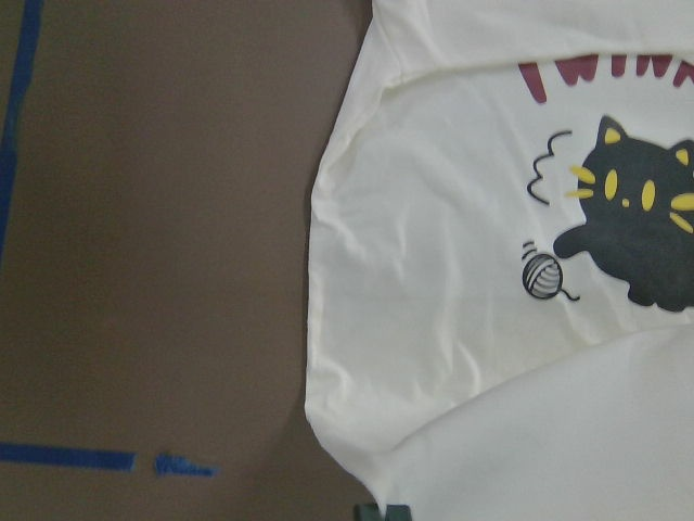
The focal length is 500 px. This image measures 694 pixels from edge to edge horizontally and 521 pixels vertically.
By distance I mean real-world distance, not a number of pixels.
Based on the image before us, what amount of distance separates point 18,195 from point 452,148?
0.911ft

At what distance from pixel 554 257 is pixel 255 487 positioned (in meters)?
0.242

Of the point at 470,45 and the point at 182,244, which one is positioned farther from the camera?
the point at 470,45

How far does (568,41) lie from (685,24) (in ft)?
0.283

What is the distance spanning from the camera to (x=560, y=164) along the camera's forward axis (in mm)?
346

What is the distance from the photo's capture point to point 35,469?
289 mm

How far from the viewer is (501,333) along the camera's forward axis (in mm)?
330

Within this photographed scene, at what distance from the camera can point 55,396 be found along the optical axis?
29.7cm

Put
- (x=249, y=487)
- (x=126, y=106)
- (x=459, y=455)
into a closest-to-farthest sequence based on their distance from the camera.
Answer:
(x=459, y=455) → (x=249, y=487) → (x=126, y=106)

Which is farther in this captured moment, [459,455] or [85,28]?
[85,28]

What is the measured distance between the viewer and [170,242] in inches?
12.62

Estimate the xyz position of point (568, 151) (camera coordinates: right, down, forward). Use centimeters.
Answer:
(15.3, -7.7, 34.8)

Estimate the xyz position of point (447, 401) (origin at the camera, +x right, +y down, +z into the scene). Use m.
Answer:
(0.063, 0.087, 0.318)

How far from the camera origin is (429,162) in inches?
13.27

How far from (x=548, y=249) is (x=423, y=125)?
11.8 cm

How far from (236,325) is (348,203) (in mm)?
106

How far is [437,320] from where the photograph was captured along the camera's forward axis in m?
0.328

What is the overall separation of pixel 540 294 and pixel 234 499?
23.3 centimetres

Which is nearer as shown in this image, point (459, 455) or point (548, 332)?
point (459, 455)

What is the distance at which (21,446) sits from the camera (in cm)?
29.0

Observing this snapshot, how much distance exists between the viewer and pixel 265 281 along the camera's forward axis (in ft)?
1.069

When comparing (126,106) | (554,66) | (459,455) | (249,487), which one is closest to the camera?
(459,455)

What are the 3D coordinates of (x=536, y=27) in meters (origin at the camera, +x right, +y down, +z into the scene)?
(0.130, -0.163, 0.348)
